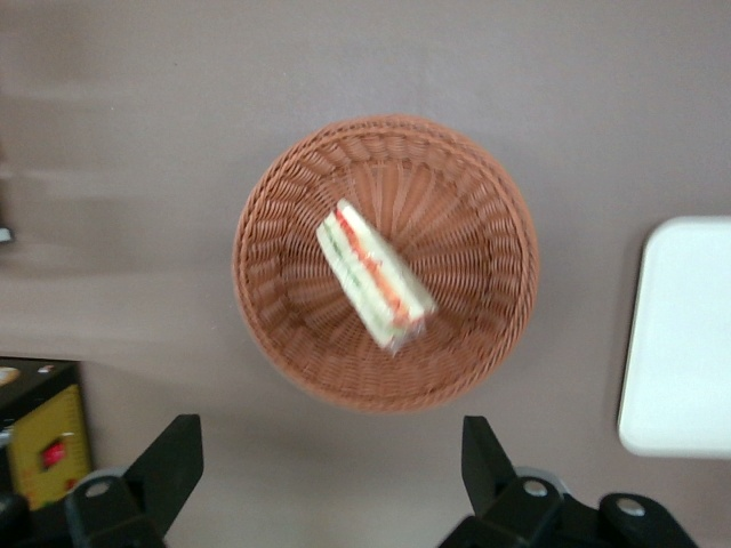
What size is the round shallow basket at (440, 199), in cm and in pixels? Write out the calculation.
Physical size ≈ 29.0 cm
Edge pixels: (233, 263), (537, 263)
Size in pixels = 537 - 233 = 304 px
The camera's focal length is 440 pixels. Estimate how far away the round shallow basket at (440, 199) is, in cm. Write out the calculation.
Distance from the camera = focal length × physical size / size in pixels = 440 × 29.0 / 304 = 42.0 cm
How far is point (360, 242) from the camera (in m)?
0.399
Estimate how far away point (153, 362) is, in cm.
52.6
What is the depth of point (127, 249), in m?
0.493
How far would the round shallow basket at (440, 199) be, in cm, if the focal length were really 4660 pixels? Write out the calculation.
Distance from the camera = focal length × physical size / size in pixels = 4660 × 29.0 / 304 = 444.5 cm
